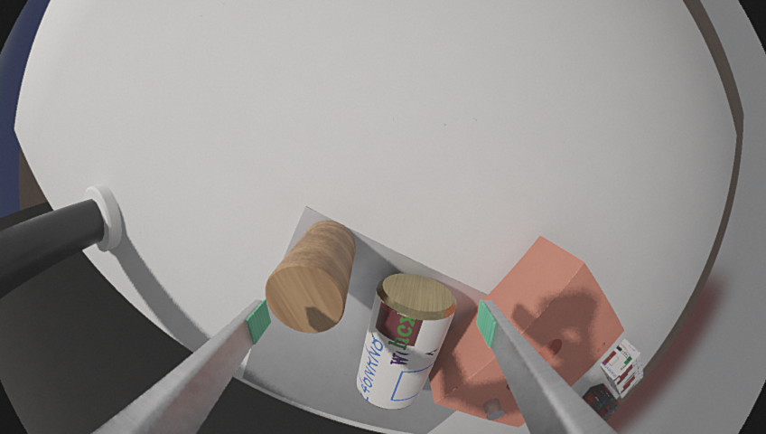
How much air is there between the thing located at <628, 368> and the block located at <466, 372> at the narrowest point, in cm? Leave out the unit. 18.9
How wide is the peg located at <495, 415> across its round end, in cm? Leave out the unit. 1.8
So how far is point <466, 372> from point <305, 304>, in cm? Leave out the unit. 15.5
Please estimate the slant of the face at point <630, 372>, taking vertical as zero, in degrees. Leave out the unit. 90
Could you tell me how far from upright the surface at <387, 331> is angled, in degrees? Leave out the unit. 50
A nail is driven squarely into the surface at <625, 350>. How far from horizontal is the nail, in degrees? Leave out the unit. 0
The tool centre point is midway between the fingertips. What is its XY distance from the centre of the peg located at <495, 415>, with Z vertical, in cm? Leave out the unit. 19.5
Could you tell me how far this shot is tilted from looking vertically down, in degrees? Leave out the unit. 15
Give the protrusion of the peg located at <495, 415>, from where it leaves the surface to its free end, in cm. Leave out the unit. 1.6
